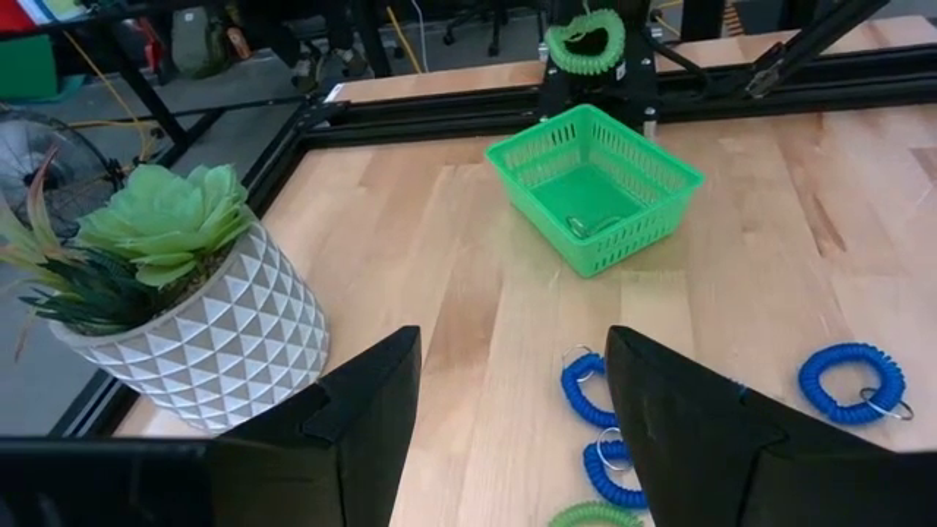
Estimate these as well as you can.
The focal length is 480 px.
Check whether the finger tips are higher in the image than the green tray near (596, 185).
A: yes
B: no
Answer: B
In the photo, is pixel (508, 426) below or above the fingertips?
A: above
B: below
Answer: B
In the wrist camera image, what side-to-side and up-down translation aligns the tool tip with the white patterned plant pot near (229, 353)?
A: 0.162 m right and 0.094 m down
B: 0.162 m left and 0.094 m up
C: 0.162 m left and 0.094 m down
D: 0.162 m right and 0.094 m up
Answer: C
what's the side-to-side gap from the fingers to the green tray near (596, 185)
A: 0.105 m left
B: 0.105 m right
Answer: B
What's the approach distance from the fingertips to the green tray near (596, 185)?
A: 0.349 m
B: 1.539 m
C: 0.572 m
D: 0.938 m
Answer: A
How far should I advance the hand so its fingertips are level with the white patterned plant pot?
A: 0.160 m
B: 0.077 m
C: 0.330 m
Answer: A
